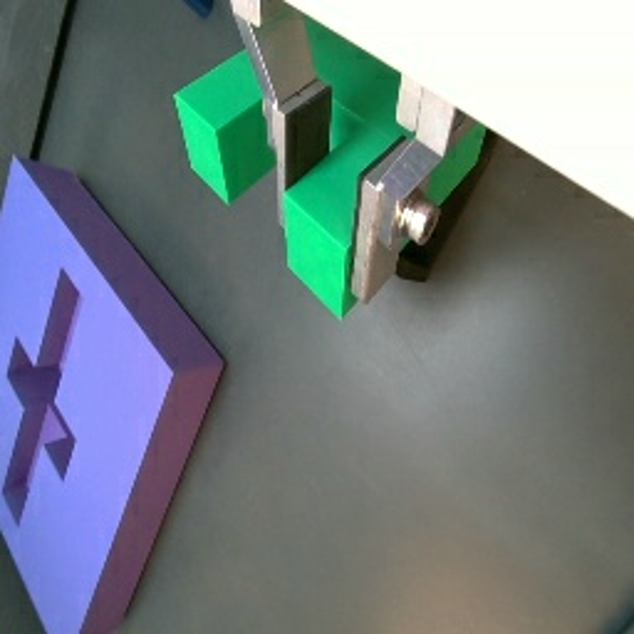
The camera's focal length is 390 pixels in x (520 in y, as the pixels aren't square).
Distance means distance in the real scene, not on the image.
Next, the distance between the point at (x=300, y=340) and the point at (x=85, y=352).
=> It comes to 164 mm.
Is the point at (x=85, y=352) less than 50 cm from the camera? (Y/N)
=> Y.
